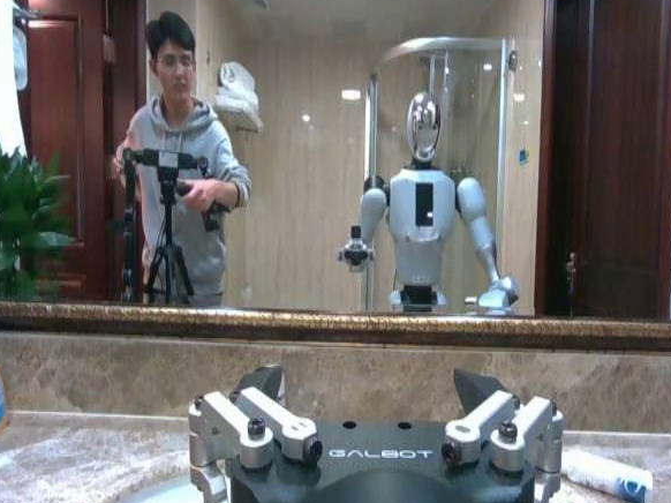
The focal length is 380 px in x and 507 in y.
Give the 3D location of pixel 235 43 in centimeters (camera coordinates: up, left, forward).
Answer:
(104.7, 65.4, 254.9)

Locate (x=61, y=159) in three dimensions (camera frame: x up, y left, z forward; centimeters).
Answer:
(31.5, 124.8, 177.2)

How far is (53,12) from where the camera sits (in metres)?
1.796

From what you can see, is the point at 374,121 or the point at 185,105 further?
the point at 374,121

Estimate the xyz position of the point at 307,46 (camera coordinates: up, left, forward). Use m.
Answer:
(1.149, 0.193, 2.821)

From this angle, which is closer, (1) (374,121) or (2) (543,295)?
(2) (543,295)

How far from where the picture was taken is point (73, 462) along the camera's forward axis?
1.303 feet

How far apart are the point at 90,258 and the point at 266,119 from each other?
1.427 m

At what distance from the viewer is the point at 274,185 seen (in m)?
2.774

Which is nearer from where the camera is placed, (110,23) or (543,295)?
(543,295)

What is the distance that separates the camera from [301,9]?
257.1cm

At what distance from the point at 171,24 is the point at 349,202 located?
1870 millimetres

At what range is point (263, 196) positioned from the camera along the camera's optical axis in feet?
9.059

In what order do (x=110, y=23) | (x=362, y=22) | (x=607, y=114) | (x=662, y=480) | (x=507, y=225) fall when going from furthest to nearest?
(x=362, y=22) > (x=110, y=23) > (x=507, y=225) > (x=607, y=114) > (x=662, y=480)

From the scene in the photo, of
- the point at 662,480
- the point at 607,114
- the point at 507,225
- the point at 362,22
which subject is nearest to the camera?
the point at 662,480

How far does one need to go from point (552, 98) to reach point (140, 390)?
108.3 centimetres

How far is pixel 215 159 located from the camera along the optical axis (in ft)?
3.267

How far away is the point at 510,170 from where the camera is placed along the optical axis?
1209mm

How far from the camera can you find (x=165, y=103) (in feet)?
3.206

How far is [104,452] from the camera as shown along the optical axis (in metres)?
0.410

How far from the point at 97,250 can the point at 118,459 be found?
5.364 feet

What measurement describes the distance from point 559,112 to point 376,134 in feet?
5.913

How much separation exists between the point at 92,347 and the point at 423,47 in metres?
2.231
